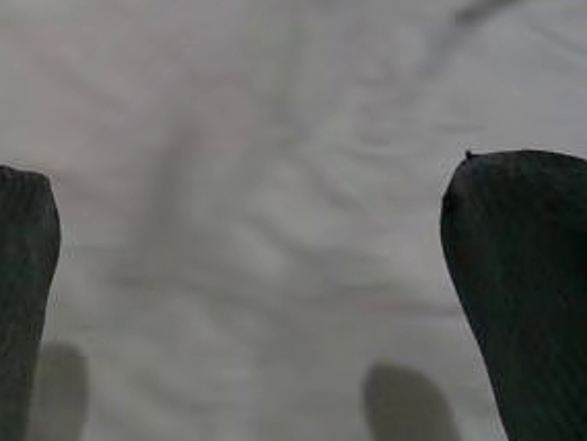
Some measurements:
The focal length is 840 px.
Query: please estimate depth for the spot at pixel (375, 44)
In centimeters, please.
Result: about 21.4 cm
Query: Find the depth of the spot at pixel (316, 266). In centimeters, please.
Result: about 18.8 cm
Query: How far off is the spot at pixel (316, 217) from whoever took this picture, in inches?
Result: about 7.6 in
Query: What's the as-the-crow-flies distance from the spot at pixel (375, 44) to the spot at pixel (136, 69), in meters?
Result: about 0.062 m
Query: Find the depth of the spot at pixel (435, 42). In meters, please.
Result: about 0.215 m
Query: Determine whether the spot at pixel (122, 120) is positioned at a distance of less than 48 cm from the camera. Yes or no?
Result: yes
